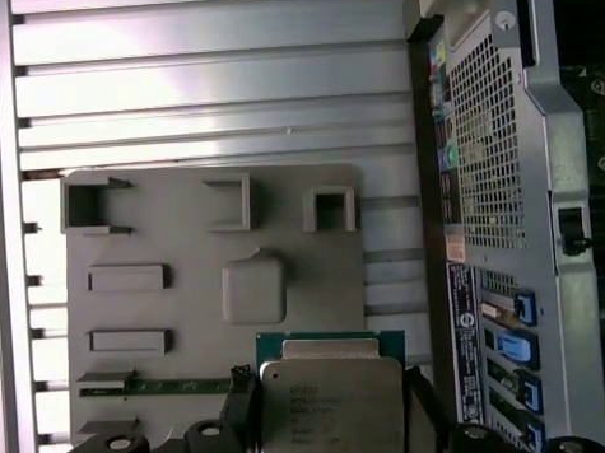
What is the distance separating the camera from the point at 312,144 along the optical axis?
0.38m

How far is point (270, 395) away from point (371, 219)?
0.24 m

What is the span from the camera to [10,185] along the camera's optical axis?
376mm

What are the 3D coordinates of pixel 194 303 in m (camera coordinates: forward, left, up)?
(0.370, 0.079, -0.056)

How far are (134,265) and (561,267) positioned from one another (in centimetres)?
27.8

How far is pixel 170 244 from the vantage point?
370 millimetres

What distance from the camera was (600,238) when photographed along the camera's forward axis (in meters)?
0.36

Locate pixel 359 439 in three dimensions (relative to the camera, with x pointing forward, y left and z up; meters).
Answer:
(0.148, -0.017, -0.062)

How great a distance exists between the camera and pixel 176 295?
370 mm

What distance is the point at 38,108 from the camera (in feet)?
1.23

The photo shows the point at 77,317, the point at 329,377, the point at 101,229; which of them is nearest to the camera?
the point at 329,377

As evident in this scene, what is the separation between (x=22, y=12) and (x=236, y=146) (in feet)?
0.64

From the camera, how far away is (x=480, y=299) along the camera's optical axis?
0.35 m

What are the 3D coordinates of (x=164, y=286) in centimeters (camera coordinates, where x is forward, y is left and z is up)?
(36.5, 10.0, -4.4)

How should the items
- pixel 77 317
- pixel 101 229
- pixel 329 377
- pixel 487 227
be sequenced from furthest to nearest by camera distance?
pixel 77 317, pixel 101 229, pixel 487 227, pixel 329 377

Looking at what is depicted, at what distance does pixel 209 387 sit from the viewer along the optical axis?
1.171 feet

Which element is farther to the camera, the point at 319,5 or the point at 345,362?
the point at 319,5

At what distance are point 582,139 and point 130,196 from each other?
0.962 feet

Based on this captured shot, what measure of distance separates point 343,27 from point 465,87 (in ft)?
0.40

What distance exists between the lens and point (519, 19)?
22.5 centimetres

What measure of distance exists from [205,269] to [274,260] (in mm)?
148

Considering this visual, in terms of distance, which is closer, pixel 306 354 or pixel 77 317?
pixel 306 354

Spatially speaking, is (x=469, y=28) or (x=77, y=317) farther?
(x=77, y=317)
